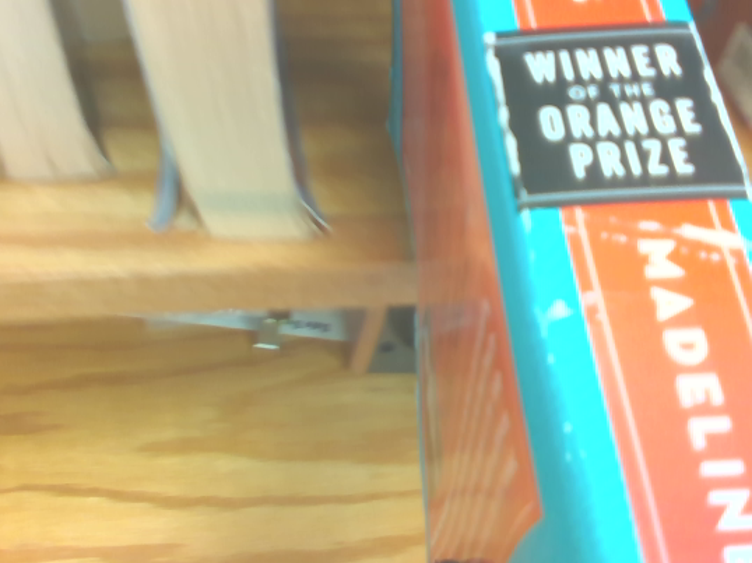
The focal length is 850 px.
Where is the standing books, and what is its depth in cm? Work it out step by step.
Location: (208, 80)
Endpoints: (151, 100), (280, 74)
Size in pixels = √((280 - 151)² + (100 - 74)²) = 132 px
Real size ≈ 2.9 cm
Depth = focal length · real size / size in pixels = 850 · 2.9 / 132 = 18.7 cm
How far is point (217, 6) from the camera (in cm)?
17.0
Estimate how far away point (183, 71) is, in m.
0.180
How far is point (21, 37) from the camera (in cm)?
19.5
